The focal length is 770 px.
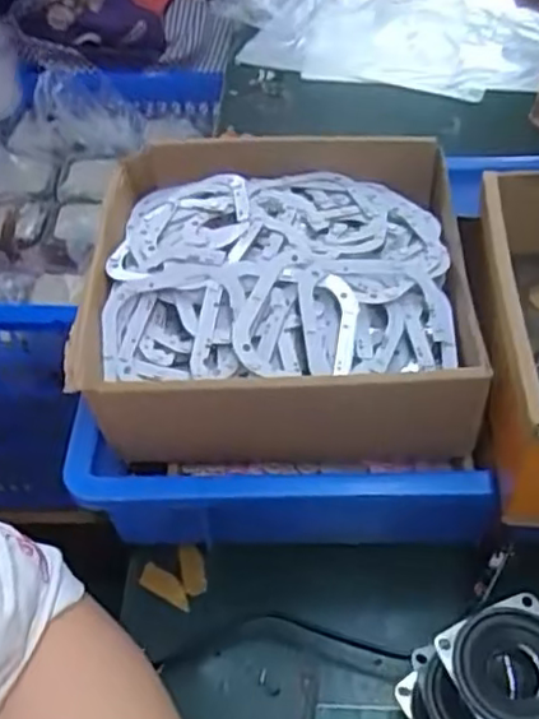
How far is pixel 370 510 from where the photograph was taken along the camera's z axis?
0.400 metres

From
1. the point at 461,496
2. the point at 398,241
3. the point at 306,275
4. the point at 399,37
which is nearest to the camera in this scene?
the point at 461,496

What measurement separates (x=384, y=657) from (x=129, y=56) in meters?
0.955

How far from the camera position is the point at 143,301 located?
42.5cm

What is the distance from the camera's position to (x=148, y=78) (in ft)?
3.386

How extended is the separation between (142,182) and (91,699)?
319mm

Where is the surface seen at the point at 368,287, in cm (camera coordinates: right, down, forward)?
(5.4, -3.9, 42.0)

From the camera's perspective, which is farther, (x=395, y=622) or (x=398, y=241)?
(x=398, y=241)

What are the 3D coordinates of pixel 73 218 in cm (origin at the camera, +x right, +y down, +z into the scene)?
(-23.0, -16.4, 91.4)

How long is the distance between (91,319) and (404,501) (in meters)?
0.191

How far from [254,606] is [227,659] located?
0.031 meters

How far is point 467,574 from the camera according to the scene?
41.0 centimetres

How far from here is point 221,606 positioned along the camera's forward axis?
0.416 metres

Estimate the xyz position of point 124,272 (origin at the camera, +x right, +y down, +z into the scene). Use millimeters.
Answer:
(-82, -49, 441)

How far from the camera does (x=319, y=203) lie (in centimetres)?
48.6

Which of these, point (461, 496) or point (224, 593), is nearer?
point (461, 496)

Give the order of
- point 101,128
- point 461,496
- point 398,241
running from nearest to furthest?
point 461,496 < point 398,241 < point 101,128

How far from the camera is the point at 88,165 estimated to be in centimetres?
98.5

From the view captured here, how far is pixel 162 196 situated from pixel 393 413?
0.216 meters

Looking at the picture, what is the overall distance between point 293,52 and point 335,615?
2.043ft

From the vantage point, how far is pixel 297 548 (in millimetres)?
442

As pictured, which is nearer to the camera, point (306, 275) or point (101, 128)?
point (306, 275)

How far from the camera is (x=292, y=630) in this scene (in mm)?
401
